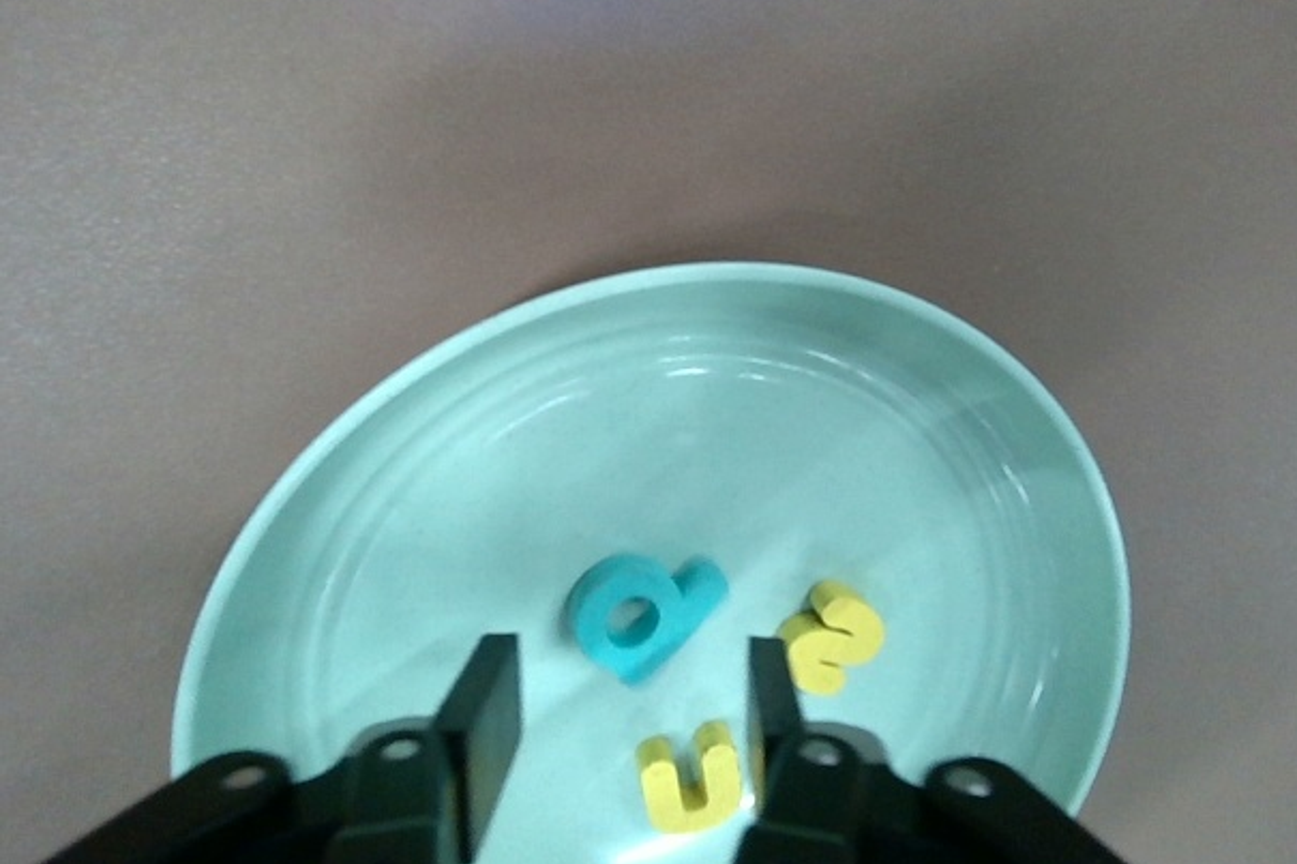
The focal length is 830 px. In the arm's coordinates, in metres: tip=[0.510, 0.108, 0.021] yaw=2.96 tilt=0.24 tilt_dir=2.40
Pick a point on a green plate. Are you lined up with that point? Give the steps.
Green plate: at (787, 423)
Where the gripper would land: (625, 642)
Offset right in the image ≈ 0.037 m
Offset up in the image ≈ 0.046 m
Image right, in the arm's axes = (cos(yaw), sin(yaw)) = (cos(2.96), sin(2.96)) = (-0.984, 0.181)
Image up, in the arm's axes = (-sin(yaw), cos(yaw)) = (-0.181, -0.984)
Move = offset right × image right + offset up × image up = 0.037 × (-0.984, 0.181) + 0.046 × (-0.181, -0.984) = (-0.045, -0.039) m
Goal = tip + move = (0.510, 0.108) + (-0.045, -0.039) = (0.465, 0.069) m
Distance to move = √((-0.045)² + (-0.039)²) = 0.060 m
Lined up (within 0.02 m)? 0.060 ≥ 0.02, so no
